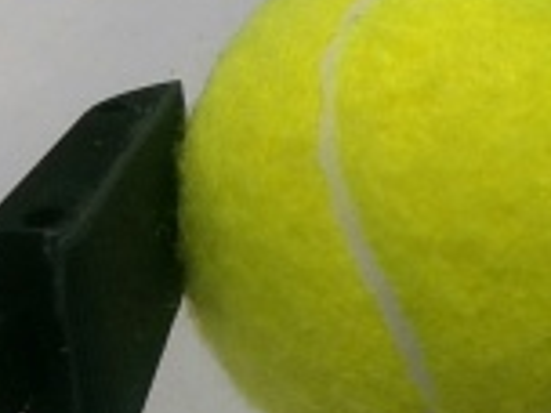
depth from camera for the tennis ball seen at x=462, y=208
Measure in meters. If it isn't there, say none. 0.075 m
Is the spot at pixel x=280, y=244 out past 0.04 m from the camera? yep
